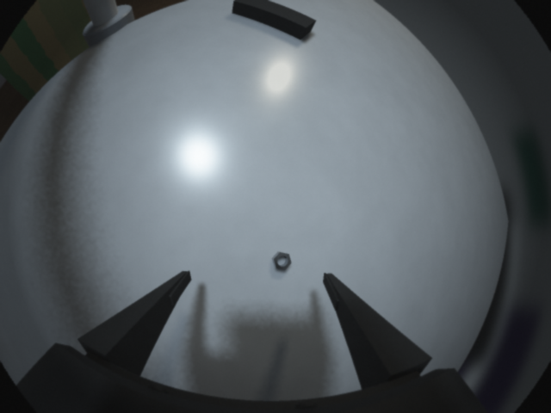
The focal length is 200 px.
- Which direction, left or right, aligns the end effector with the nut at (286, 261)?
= right
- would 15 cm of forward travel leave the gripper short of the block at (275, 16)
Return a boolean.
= False
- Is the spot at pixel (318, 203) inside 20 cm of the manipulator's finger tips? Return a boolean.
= True
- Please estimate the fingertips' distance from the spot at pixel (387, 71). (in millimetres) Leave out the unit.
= 358
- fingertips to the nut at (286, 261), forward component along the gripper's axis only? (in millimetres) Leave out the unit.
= 40
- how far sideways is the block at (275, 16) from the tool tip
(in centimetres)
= 1.3 right
